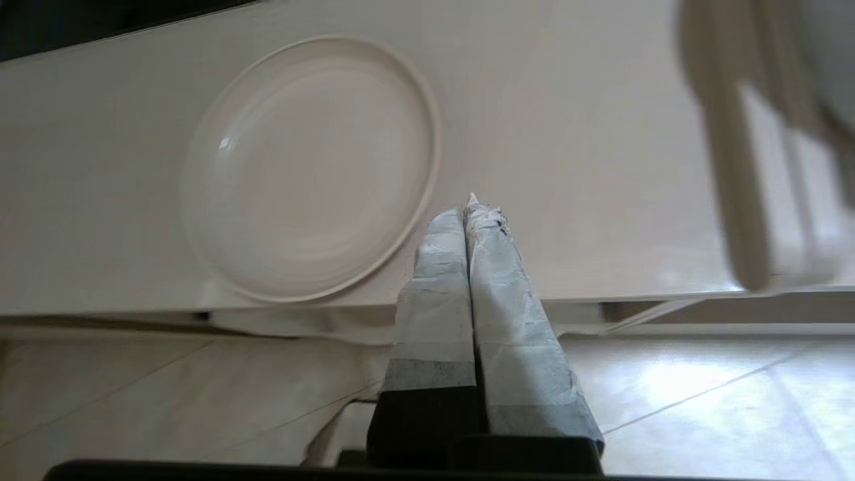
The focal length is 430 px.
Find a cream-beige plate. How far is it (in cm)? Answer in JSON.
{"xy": [312, 157], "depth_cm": 33.1}
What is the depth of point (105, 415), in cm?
147.0
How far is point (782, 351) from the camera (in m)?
0.96
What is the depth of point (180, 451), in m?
1.35
